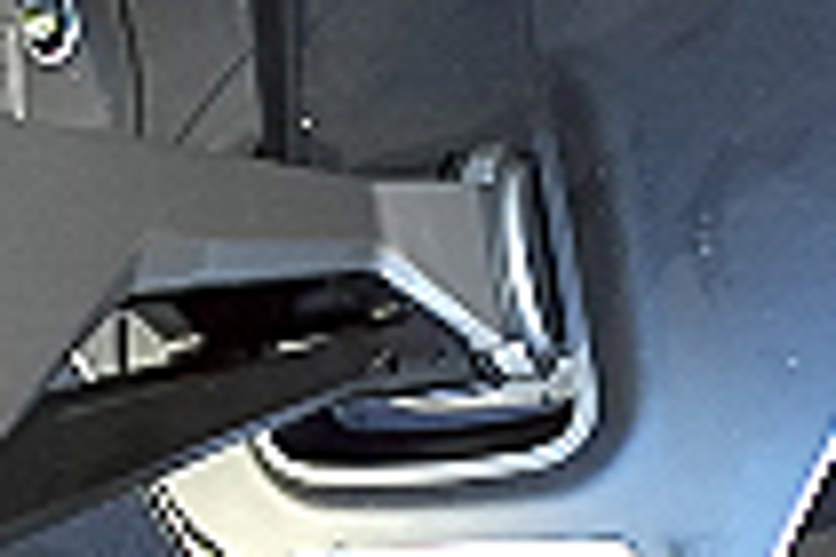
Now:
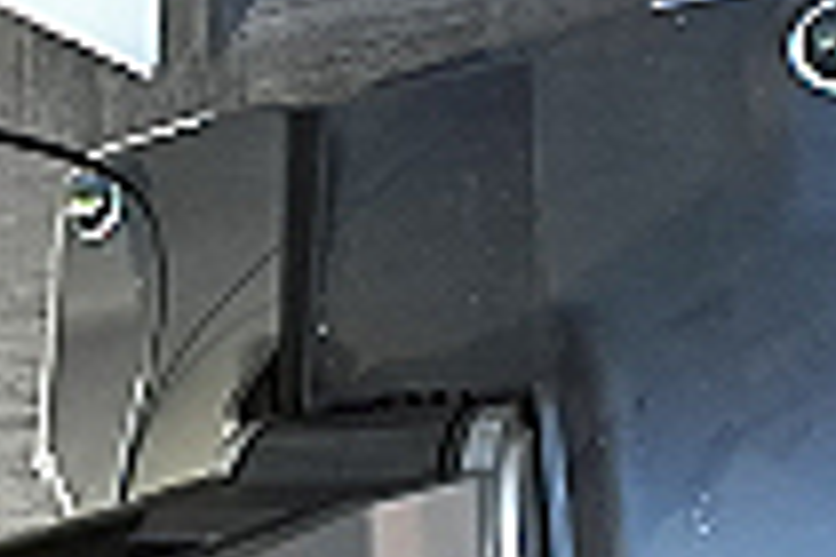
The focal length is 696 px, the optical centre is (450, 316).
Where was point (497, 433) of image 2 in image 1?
[497, 155]
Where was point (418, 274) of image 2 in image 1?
[398, 54]
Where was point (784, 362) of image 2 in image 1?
[782, 69]
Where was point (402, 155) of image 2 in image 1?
out of view
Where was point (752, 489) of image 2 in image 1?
[755, 201]
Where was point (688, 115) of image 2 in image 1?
out of view
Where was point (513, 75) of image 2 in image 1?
out of view
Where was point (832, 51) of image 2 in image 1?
out of view
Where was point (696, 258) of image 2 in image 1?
out of view
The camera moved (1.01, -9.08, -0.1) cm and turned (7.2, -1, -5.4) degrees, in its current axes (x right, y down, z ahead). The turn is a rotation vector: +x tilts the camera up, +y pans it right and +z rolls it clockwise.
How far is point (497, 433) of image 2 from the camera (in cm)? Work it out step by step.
Same point in image 1: (497, 155)
Lens distortion: small
With the camera's turn undone = (497, 155) rotated by (-7.2, 1, 5.4) degrees = (519, 250)
Disparity in y = 250 - 433 = -183 px
Pixels from centre = 250 - 316 = -66 px
Depth = (focal length * move down - pixels from centre * move ahead) / disparity = (696 * (-9.08) - (-66) * (-0.1)) / (-183) = (-6319.68 - 6.6) / (-183) = -6326.28 / (-183) = 34.6 cm
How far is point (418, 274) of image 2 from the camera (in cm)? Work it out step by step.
Same point in image 1: (398, 54)
Lens distortion: small
With the camera's turn undone = (398, 54) rotated by (-7.2, 1, 5.4) degrees = (432, 147)
Disparity in y = 147 - 274 = -127 px
Pixels from centre = 147 - 316 = -169 px
Depth = (focal length * move down - pixels from centre * move ahead) / disparity = (696 * (-9.08) - (-169) * (-0.1)) / (-127) = (-6319.68 - 16.9) / (-127) = -6336.58 / (-127) = 49.9 cm
